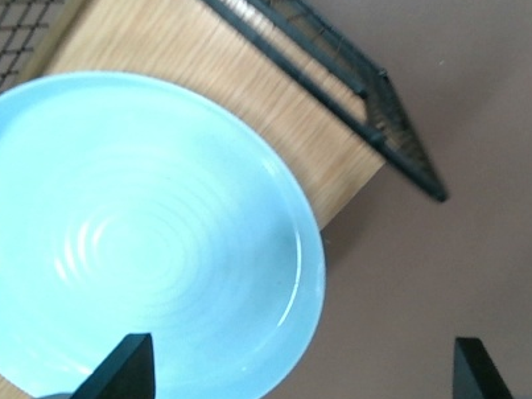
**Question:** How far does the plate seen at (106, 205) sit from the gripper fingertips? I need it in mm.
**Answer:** 134 millimetres

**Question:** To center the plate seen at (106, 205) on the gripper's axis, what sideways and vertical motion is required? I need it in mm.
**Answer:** 101 millimetres left; 31 millimetres up

